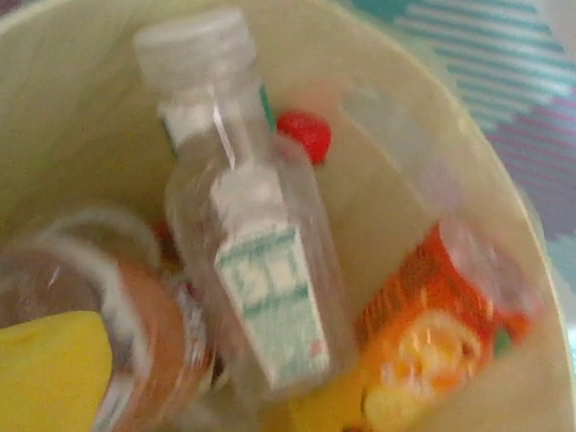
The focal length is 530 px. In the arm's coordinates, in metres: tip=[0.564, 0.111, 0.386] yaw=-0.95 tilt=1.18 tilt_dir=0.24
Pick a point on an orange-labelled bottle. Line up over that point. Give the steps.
Orange-labelled bottle: pixel (440, 314)
Spot straight below the gripper: (141, 395)
Offset right in the image: about 0.109 m
Offset up in the image: about 0.037 m
Image right, in the arm's axes = (cos(yaw), sin(yaw)) = (cos(-0.95), sin(-0.95)) = (0.582, -0.813)
Image up, in the arm's axes = (-sin(yaw), cos(yaw)) = (0.813, 0.582)
Move = offset right * image right + offset up * image up = 0.109 * (0.582, -0.813) + 0.037 * (0.813, 0.582) = (0.094, -0.067) m
Goal = tip + move = (0.564, 0.111) + (0.094, -0.067) = (0.658, 0.044) m
Distance to move = sqrt(0.094^2 + (-0.067)^2) = 0.115 m
Lined up to begin with (within 0.02 m)? 0.115 >= 0.02, so no
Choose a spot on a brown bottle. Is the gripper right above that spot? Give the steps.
Brown bottle: pixel (122, 326)
Spot straight below the gripper: (141, 395)
Offset right in the image: about -0.012 m
Offset up in the image: about 0.017 m
Image right, in the arm's axes = (cos(yaw), sin(yaw)) = (cos(-0.95), sin(-0.95)) = (0.582, -0.813)
Image up, in the arm's axes = (-sin(yaw), cos(yaw)) = (0.813, 0.582)
Move = offset right * image right + offset up * image up = -0.012 * (0.582, -0.813) + 0.017 * (0.813, 0.582) = (0.007, 0.020) m
Goal = tip + move = (0.564, 0.111) + (0.007, 0.020) = (0.571, 0.131) m
Distance to move = sqrt(0.007^2 + 0.020^2) = 0.021 m
Lined up (within 0.02 m)? 0.021 >= 0.02, so no
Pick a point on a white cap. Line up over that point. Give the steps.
White cap: pixel (196, 47)
Spot straight below the gripper: (141, 395)
Offset right in the image: about -0.018 m (measured in the arm's xy plane; from this camera angle, the point appears right of the landing spot)
Offset up in the image: about 0.104 m
Image right, in the arm's axes = (cos(yaw), sin(yaw)) = (cos(-0.95), sin(-0.95)) = (0.582, -0.813)
Image up, in the arm's axes = (-sin(yaw), cos(yaw)) = (0.813, 0.582)
Move = offset right * image right + offset up * image up = -0.018 * (0.582, -0.813) + 0.104 * (0.813, 0.582) = (0.074, 0.075) m
Goal = tip + move = (0.564, 0.111) + (0.074, 0.075) = (0.638, 0.186) m
Distance to move = sqrt(0.074^2 + 0.075^2) = 0.105 m
Lined up to begin with (within 0.02 m)? 0.105 >= 0.02, so no
